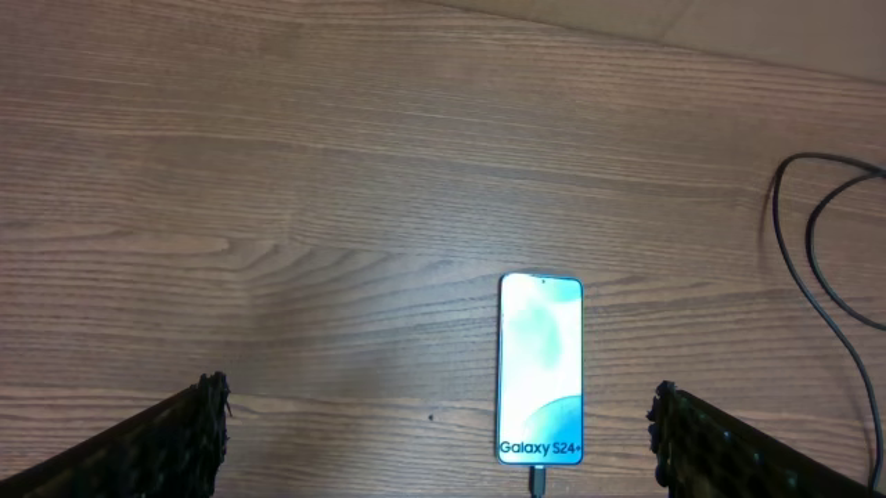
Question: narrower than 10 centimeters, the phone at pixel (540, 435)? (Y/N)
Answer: Y

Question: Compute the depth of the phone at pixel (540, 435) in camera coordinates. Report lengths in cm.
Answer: 37.1 centimeters

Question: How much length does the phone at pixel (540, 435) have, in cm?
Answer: 15.6 centimeters

